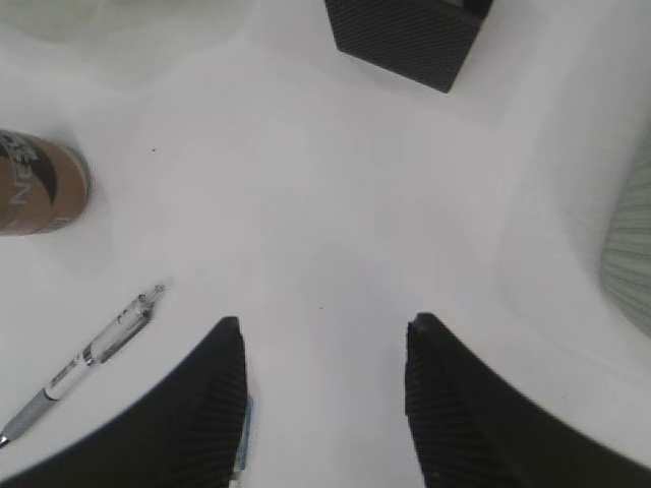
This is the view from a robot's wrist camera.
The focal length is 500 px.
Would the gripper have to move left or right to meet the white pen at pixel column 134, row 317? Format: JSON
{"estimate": "left"}
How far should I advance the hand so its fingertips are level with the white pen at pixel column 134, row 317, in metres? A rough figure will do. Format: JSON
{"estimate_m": 0.15}
